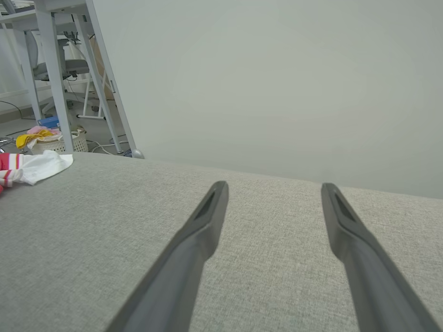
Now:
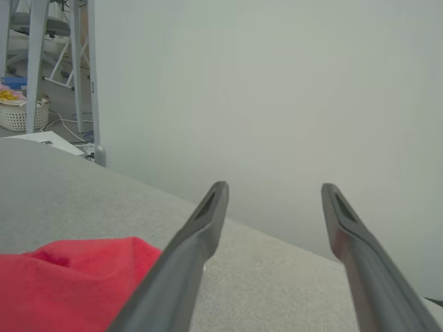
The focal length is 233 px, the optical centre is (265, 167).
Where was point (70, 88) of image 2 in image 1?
[102, 118]
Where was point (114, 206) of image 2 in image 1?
[158, 185]
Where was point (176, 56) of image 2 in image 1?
[187, 10]
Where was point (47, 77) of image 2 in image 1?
[81, 115]
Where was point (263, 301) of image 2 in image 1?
[419, 265]
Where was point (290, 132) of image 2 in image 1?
[351, 54]
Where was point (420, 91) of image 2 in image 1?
out of view
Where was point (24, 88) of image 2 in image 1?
[59, 124]
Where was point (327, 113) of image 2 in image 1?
[398, 7]
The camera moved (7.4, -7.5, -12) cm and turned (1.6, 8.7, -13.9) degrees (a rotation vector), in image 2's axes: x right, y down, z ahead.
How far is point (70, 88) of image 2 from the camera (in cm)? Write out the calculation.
Same point in image 1: (102, 118)
Lens distortion: too large to triangulate
Estimated depth: about 202.2 cm
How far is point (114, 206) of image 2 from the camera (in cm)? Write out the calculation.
Same point in image 1: (158, 185)
Lens distortion: small
Without the rotation = (158, 185) rotated by (-1.6, -8.7, 13.9) degrees = (110, 160)
Disparity in y = 160 - 206 = -46 px
Pixels from centre = 160 - 167 = -7 px
Depth = (focal length * move down - pixels from centre * move ahead) / disparity = (233 * (-7.5) - (-7) * (-12)) / (-46) = (-1747.5 - 84) / (-46) = -1831.5 / (-46) = 39.8 cm
